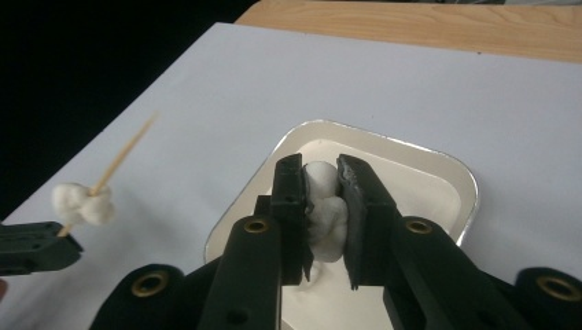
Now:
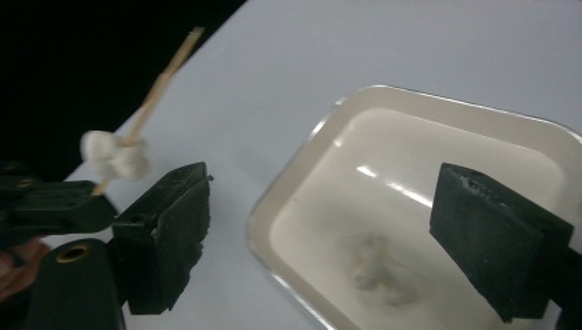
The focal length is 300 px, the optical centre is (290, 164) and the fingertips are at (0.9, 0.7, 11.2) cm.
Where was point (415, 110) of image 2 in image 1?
[348, 141]
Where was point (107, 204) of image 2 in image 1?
[73, 243]
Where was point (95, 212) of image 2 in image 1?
[60, 252]
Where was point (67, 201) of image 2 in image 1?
[32, 243]
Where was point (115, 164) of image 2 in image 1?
[83, 212]
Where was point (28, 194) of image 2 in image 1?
out of view
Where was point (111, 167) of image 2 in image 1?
[79, 215]
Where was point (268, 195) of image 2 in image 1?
[222, 221]
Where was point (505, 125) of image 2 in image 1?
[414, 156]
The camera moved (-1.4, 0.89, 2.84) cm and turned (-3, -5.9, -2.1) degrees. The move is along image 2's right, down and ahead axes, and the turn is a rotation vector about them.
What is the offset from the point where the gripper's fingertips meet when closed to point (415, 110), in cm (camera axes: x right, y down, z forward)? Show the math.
Same point in image 1: (348, 141)
Lens distortion: small
With the camera's turn undone = (348, 141) rotated by (3, 5.9, 2.1) degrees = (382, 127)
Disparity in x = 382 - 415 = -33 px
Pixels from centre = 382 - 290 = 92 px
Depth = (focal length · move right - pixels from centre · move ahead) / disparity = (300 · (-1.4) - 92 · 2.84) / (-33) = (-420 - 261.28) / (-33) = -681.28 / (-33) = 20.6 cm
Right of the camera = (x - centre x) · depth / focal length = (415 - 290) · 20.6 / 300 = 8.6 cm
Down from the camera = (y - centre y) · depth / focal length = (110 - 164) · 20.6 / 300 = -3.7 cm
From the fingertips = (right, down, depth) - fingertips = (8.6, -3.7, 20.6) - (0.9, 0.7, 11.2) = (7.7, -4.4, 9.4) cm
Would closing now pinch that exact spot? no
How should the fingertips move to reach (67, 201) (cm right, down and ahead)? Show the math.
Same point in image 1: (32, 243)
Lens distortion: small, but there's too little parallax to triangulate reliably
Estimated depth ≈ 14.7 cm
Right of the camera ≈ -11.1 cm
Down from the camera ≈ 1.8 cm
From the fingertips = (right, down, depth) - fingertips = (-11.1, 1.8, 14.7) - (0.9, 0.7, 11.2) = (-12.0, 1.1, 3.5) cm
Would closing now pinch that exact spot? no
